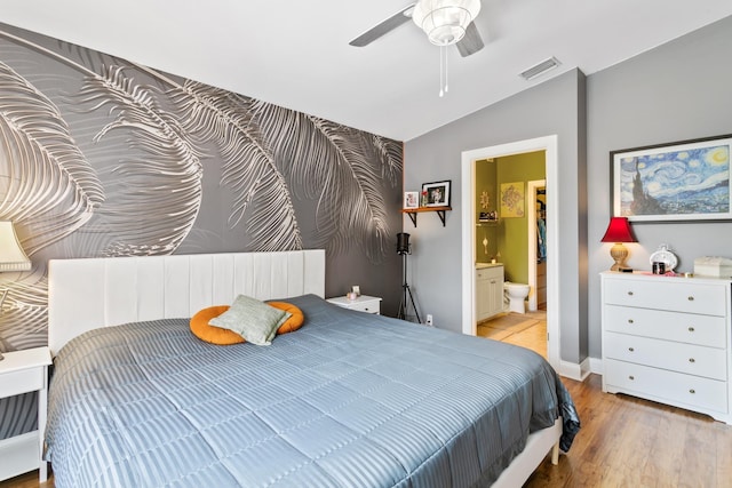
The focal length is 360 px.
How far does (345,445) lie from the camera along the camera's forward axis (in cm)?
107

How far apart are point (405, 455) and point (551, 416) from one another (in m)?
1.07

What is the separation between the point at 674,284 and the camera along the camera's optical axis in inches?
103

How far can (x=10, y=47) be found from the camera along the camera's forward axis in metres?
2.04

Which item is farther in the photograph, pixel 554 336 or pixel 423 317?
pixel 423 317

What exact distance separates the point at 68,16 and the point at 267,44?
1.09 metres

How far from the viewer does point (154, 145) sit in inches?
99.7

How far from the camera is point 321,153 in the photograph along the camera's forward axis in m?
3.60

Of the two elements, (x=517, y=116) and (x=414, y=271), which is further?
(x=414, y=271)

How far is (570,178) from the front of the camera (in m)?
3.22

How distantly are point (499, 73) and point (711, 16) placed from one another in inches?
60.3

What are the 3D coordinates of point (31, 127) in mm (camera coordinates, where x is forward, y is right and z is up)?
(2094, -1964, 685)

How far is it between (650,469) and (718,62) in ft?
9.87

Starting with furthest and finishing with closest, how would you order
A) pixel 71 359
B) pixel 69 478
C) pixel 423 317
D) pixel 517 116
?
1. pixel 423 317
2. pixel 517 116
3. pixel 71 359
4. pixel 69 478

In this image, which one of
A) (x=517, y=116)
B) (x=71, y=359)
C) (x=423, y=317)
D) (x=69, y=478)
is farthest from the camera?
(x=423, y=317)

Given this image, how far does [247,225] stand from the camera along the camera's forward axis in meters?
3.03

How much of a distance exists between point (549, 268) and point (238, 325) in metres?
2.77

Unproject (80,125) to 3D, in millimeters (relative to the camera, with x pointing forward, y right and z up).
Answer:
(2248, -1799, 750)

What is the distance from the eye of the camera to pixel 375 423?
1.19 meters

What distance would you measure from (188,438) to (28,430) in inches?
70.1

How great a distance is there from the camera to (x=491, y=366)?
169 centimetres

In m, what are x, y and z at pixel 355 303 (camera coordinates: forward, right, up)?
(3.50, -0.11, -0.58)

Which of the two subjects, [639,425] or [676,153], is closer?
[639,425]
